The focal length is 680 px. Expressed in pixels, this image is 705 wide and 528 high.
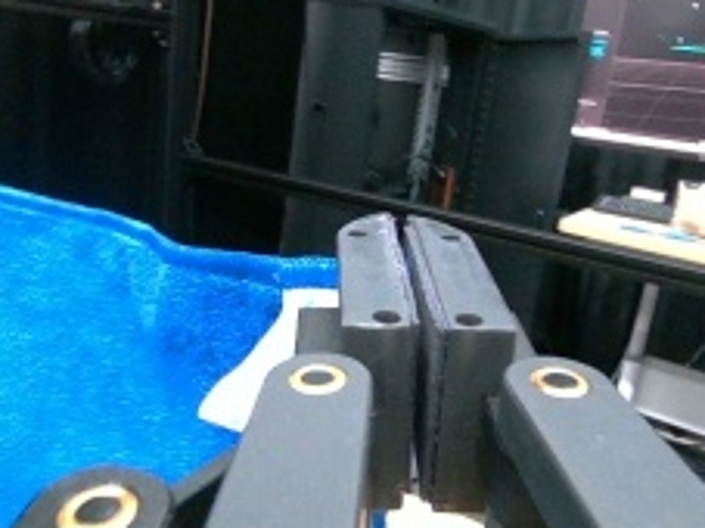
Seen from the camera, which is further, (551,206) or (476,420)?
(551,206)

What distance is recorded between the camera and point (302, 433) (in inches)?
2.49

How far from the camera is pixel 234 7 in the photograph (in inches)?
59.67

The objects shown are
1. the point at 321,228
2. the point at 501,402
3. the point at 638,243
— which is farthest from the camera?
the point at 321,228

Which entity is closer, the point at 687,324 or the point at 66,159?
the point at 66,159

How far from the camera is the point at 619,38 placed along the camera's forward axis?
1483 millimetres

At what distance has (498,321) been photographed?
0.081 m

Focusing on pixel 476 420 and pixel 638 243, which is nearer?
pixel 476 420

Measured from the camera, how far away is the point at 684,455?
192.5 centimetres

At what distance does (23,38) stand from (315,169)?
26.72 inches

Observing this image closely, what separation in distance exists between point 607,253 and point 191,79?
0.970 meters

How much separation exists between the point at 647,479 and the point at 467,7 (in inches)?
88.88

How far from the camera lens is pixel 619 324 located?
1.955 metres

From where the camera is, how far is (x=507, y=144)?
183.7 cm

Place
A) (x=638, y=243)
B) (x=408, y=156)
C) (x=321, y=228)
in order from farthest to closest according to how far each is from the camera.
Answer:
(x=408, y=156) > (x=321, y=228) > (x=638, y=243)

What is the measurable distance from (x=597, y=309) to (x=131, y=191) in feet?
4.387

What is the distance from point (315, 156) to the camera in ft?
5.317

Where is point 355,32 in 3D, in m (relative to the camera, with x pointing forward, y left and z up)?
(1.539, -0.007, 0.532)

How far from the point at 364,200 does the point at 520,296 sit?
0.577m

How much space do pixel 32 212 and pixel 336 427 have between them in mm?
181

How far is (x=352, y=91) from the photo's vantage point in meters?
1.578

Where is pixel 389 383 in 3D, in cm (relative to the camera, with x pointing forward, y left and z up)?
(8.3, -0.5, -1.5)

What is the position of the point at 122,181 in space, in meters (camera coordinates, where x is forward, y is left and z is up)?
(1.571, 0.539, 0.193)
